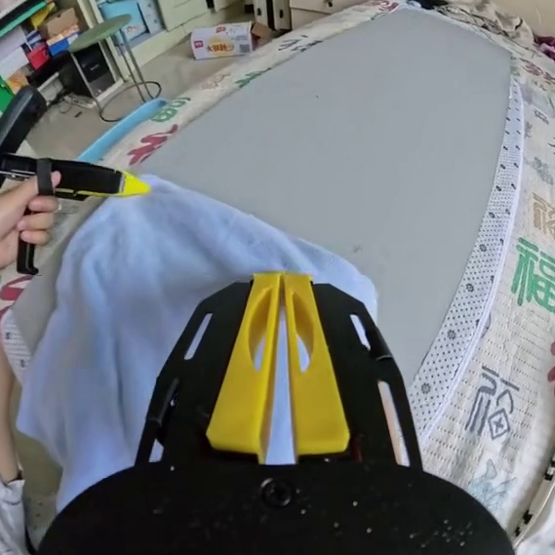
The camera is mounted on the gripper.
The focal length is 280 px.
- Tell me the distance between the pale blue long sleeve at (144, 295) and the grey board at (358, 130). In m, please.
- ~0.478 metres
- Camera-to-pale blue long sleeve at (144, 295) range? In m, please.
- ~0.344 metres
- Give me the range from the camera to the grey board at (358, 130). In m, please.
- ~0.486 metres
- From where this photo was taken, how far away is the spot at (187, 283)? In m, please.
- ~0.339 metres
